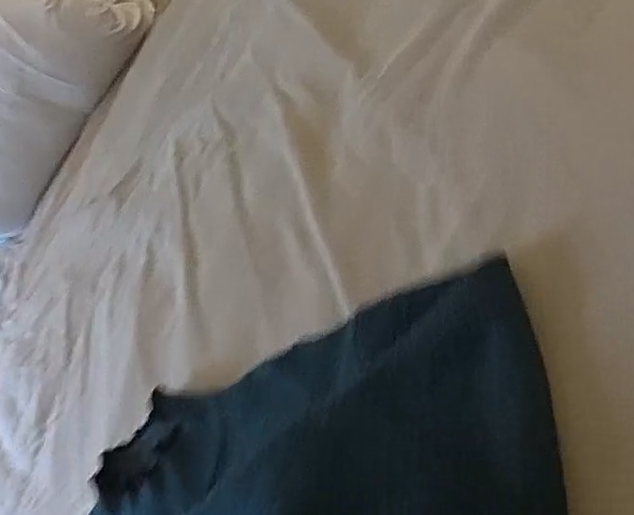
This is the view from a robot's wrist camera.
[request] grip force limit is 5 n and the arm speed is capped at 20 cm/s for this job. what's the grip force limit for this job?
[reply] 5 n
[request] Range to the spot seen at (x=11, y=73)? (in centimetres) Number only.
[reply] 97.0
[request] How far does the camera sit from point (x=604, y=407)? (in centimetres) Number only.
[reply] 17.0
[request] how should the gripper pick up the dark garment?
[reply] pinch an edge and lift gently
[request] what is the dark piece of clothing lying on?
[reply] it's lying on the cream sheet.
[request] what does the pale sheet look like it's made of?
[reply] it looks like a thin, soft woven fabric, maybe cotton.
